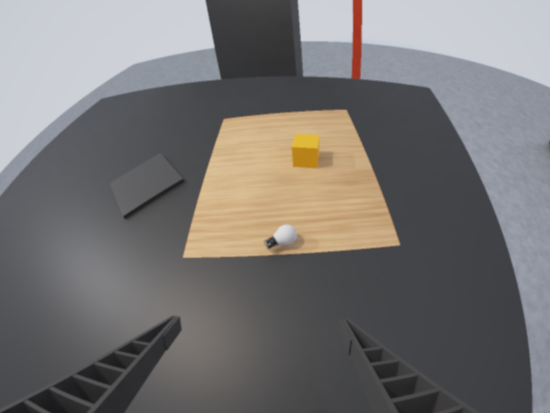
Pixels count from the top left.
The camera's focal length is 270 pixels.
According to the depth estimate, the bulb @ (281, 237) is 28.1 centimetres from the camera.
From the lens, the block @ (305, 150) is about 36.3 centimetres away.
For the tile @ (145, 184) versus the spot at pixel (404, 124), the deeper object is the spot at pixel (404, 124).
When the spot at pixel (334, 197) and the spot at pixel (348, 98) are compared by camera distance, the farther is the spot at pixel (348, 98).
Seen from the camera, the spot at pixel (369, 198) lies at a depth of 33.0 centimetres.
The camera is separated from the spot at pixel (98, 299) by 26.3 centimetres.
